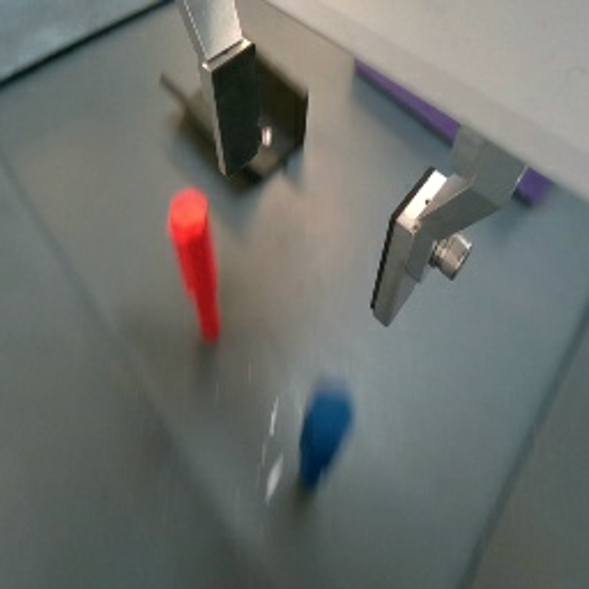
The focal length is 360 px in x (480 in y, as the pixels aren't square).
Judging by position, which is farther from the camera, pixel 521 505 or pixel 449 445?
pixel 449 445

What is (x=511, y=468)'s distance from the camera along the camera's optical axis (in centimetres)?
25.2

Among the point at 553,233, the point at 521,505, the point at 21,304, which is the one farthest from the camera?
the point at 553,233

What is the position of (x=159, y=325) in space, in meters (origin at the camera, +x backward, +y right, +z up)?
(-0.284, -0.102, -0.019)

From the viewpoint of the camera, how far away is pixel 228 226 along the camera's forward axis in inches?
12.86

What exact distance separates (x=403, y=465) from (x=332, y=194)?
0.638 ft

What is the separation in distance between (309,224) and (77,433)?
0.718ft

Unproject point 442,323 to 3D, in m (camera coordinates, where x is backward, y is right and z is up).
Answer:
(-0.296, 0.128, -0.018)

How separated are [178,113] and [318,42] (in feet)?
0.639

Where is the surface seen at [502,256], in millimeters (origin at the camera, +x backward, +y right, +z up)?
(-327, 197, 26)

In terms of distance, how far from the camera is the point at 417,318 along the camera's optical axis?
29.7 centimetres

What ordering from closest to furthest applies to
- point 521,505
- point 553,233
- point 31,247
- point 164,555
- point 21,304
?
point 164,555
point 521,505
point 21,304
point 31,247
point 553,233

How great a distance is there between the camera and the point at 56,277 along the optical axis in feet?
0.904

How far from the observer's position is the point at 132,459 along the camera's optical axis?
21.4cm

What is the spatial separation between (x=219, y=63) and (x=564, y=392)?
0.287 meters

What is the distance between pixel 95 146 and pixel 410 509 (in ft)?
1.229

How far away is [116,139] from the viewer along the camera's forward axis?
366mm

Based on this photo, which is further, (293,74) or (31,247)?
(293,74)

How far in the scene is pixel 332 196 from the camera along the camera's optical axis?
1.140 feet

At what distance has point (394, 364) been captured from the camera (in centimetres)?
28.0

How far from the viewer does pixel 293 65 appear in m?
0.431

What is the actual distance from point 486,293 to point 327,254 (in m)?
0.140

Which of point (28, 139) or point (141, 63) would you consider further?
point (141, 63)
